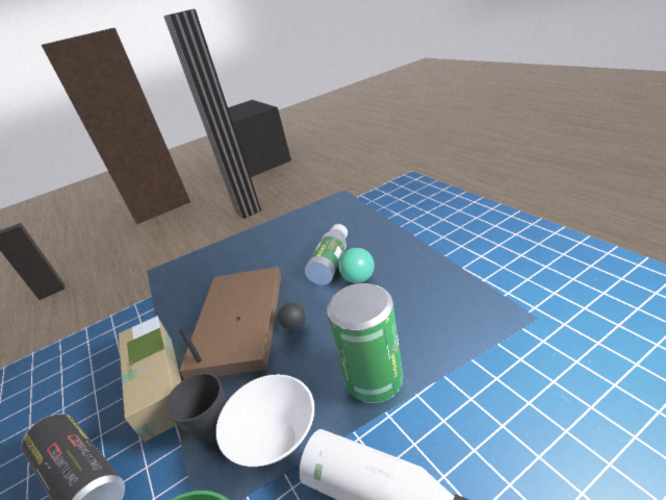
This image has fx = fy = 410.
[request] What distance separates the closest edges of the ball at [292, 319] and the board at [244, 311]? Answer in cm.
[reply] 1.3
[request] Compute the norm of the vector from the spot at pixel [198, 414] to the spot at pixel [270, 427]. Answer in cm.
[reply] 9.1
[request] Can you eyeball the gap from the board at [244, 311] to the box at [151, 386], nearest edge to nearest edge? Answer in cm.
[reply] 0.5
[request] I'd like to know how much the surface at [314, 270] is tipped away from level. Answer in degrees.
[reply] 90
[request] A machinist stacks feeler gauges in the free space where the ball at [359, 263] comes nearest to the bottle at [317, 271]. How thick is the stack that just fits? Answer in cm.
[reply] 0.8
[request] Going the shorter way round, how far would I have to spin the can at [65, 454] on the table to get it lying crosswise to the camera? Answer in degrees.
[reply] 39
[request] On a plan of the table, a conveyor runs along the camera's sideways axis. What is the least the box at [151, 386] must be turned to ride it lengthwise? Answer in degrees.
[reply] 62
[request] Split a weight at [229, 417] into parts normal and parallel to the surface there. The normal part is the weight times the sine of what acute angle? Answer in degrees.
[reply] 30
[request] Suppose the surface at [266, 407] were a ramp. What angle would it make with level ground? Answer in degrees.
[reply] 56
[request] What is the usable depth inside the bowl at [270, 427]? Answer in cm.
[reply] 4.3
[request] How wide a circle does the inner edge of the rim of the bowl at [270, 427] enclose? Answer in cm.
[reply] 9.6
